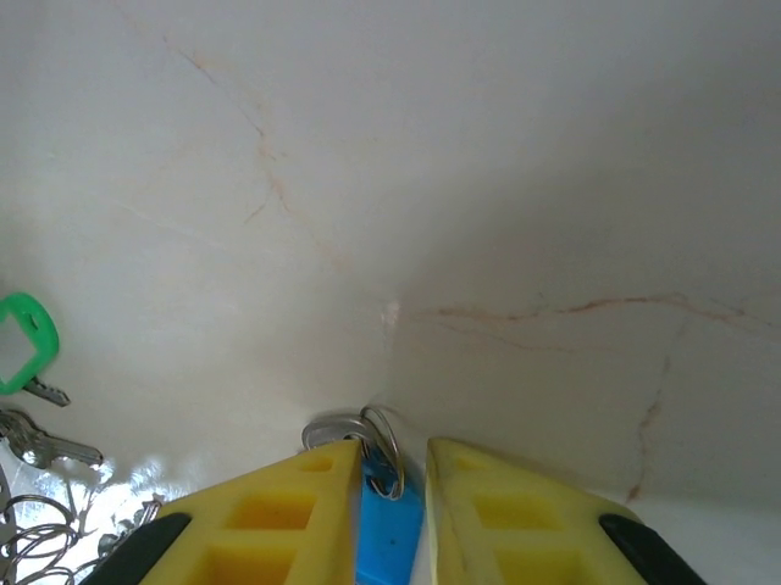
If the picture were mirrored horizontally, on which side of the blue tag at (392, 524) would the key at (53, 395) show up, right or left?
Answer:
right
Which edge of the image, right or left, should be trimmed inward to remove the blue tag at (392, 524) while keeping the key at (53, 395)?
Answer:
right
